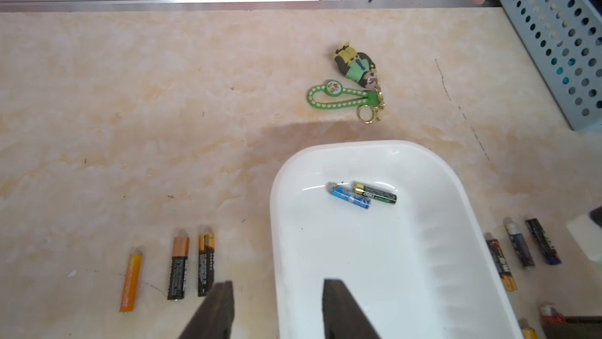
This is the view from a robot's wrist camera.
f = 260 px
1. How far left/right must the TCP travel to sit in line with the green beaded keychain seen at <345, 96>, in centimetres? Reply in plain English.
In the left-right direction, the green beaded keychain seen at <345, 96> is displaced from the claw by 8.8 cm right.
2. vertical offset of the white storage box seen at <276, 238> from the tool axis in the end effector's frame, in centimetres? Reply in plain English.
In the tool frame, the vertical correction needed to align with the white storage box seen at <276, 238> is 6.8 cm down.
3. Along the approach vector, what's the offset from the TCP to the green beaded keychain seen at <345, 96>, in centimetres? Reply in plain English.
The approach depth from the fingertips to the green beaded keychain seen at <345, 96> is about 26.4 cm.
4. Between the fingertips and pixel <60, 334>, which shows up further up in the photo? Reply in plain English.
In the photo, the fingertips appear further up.
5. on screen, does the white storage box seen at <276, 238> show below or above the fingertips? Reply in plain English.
In the image, the white storage box seen at <276, 238> is above the fingertips.
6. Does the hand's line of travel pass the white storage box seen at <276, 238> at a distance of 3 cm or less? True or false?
false
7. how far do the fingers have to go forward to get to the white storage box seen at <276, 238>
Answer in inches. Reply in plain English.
For the fingertips to be even with the white storage box seen at <276, 238>, the arm must advance 3.7 in.
